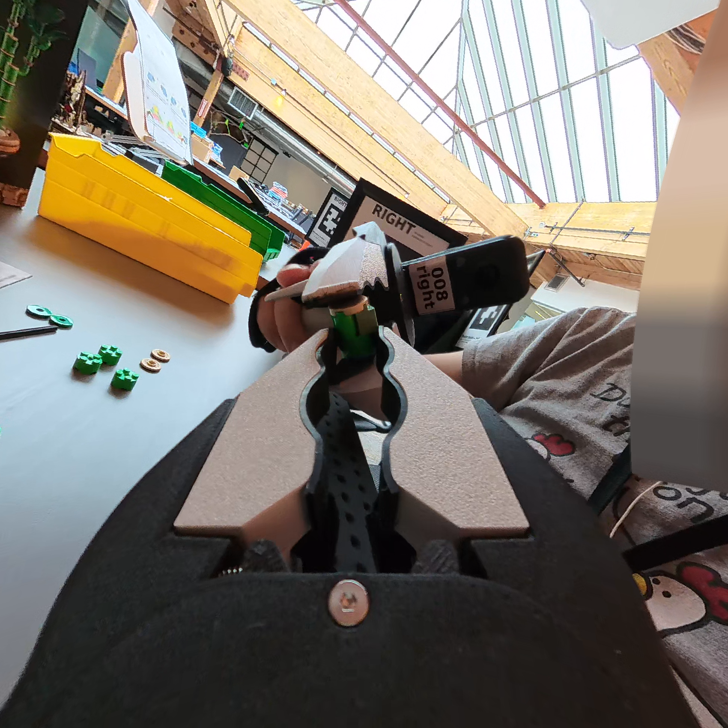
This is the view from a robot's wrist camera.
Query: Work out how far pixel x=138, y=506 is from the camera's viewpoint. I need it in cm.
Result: 6.7cm
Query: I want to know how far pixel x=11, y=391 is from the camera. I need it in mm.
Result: 212mm
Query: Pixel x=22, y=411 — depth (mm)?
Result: 204mm
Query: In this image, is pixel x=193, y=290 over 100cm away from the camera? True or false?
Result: false
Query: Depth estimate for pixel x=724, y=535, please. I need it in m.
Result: 0.225m
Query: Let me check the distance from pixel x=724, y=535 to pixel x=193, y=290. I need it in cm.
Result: 64.4cm
